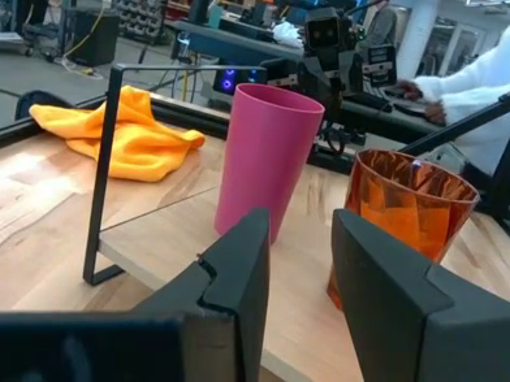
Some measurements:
Should the jaws be shifted right to match up with the amber tumbler?
Yep.

Quick check: fingertips to the magenta cup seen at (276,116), along the approach axis, how far (centimetres)?
22.1

How much reach is still needed along the approach axis to get level with the amber tumbler (centimetres)?
15.4

